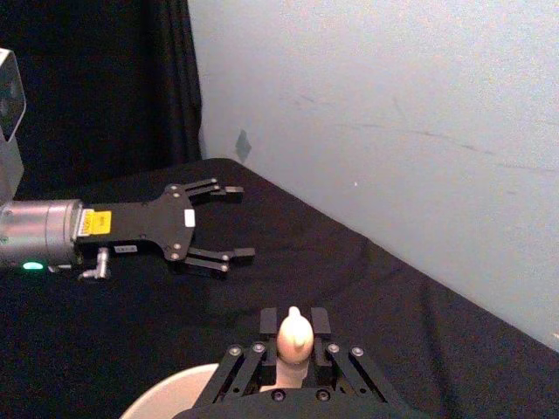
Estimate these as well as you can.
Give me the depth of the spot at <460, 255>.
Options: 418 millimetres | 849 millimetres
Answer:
418 millimetres
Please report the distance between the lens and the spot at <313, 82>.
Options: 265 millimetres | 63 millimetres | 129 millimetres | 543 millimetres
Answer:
543 millimetres
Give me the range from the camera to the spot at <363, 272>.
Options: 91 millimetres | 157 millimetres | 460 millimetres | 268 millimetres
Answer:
460 millimetres
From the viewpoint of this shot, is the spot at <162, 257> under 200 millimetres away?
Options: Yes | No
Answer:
No
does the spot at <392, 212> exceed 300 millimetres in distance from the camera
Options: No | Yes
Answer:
Yes
